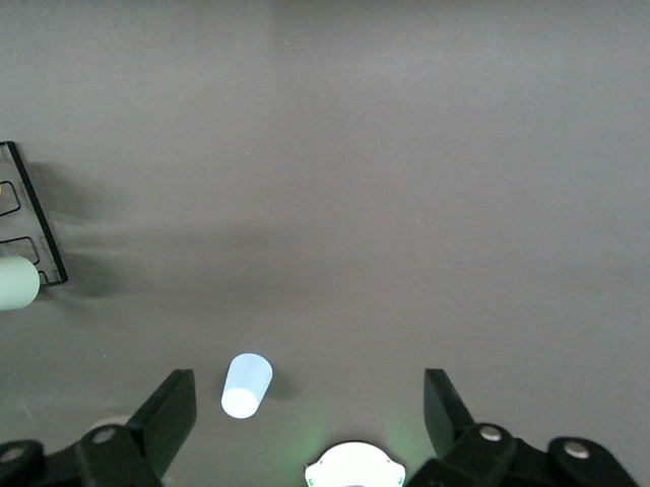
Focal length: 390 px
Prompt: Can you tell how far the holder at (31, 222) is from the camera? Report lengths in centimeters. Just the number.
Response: 60.9

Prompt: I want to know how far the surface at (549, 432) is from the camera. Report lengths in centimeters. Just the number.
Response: 71.8

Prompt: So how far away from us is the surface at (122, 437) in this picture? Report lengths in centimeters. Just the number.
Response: 10.5

